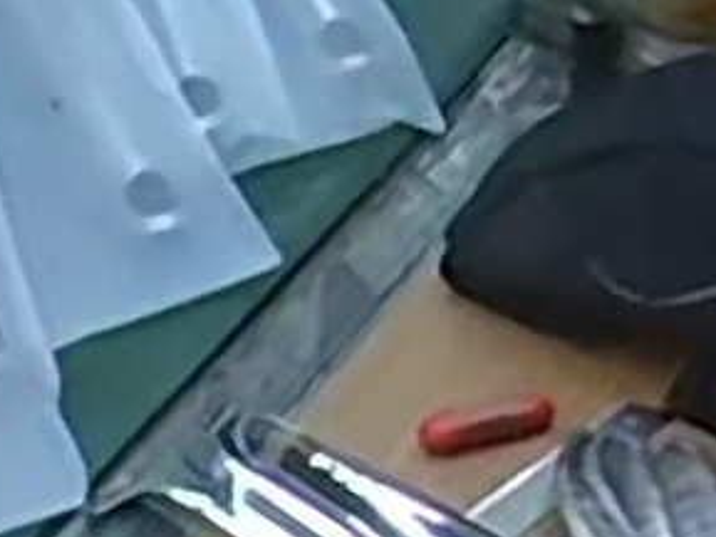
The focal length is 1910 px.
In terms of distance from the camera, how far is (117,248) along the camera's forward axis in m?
0.718

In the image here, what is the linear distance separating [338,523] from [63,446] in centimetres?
10.3

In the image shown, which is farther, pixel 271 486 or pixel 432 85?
pixel 432 85

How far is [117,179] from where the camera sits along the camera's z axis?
29.06 inches

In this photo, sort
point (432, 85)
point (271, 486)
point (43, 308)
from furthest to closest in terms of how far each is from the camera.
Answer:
point (432, 85), point (43, 308), point (271, 486)

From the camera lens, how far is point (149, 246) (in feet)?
2.362

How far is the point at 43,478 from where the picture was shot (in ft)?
2.111

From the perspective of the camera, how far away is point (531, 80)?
0.809 metres

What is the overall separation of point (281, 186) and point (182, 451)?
0.453 feet

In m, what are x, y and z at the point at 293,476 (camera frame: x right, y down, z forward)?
(-0.021, 0.069, 0.632)

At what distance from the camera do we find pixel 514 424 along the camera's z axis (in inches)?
26.18

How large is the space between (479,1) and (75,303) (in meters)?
0.272

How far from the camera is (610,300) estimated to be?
69.5 cm

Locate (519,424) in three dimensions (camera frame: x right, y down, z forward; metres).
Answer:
(0.056, 0.054, 0.665)

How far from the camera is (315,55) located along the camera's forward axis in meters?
0.800

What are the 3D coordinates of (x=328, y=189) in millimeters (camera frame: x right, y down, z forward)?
(-12, -31, 757)

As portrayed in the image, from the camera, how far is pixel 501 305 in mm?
723

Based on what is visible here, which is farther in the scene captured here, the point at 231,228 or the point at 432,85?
the point at 432,85

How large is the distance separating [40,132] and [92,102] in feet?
0.083

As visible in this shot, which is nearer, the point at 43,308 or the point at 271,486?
the point at 271,486

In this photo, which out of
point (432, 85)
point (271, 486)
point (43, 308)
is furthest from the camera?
point (432, 85)

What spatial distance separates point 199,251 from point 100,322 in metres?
0.052

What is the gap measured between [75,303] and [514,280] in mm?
161
